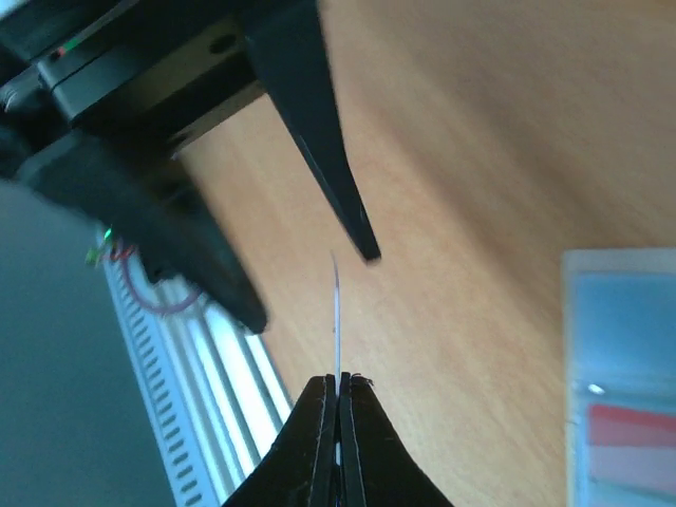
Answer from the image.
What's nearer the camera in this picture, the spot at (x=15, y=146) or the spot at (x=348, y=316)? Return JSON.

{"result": "spot at (x=15, y=146)"}

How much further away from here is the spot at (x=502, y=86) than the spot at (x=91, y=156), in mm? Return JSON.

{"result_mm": 190}

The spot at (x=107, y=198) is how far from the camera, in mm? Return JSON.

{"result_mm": 107}

